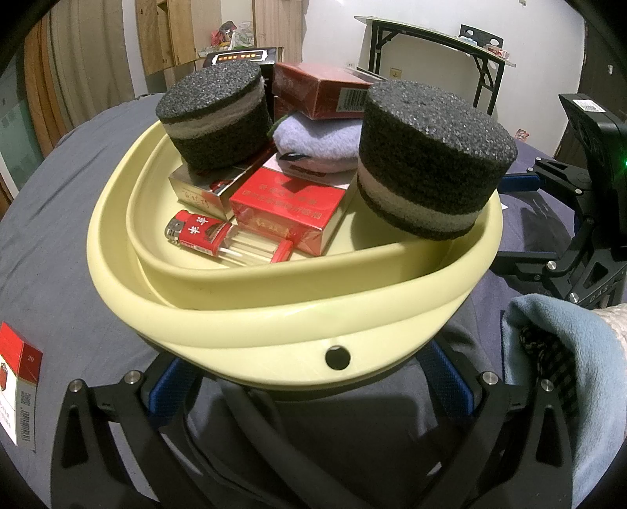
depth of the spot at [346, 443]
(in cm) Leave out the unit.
8
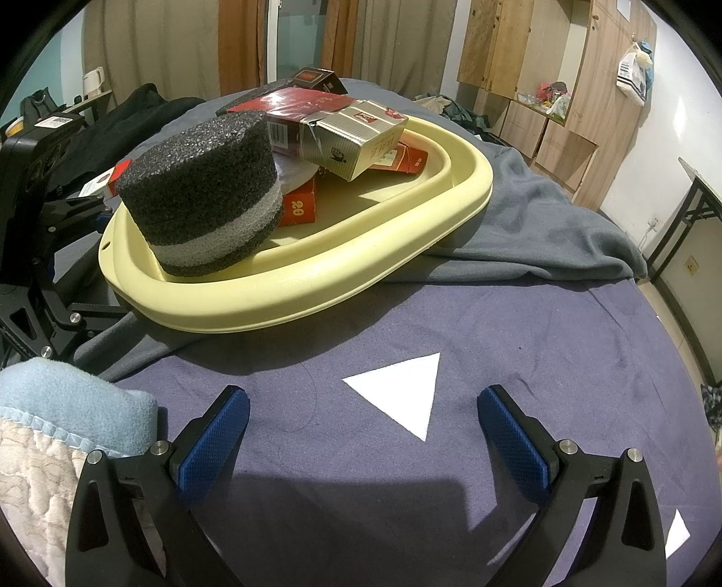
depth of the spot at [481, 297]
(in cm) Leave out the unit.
14
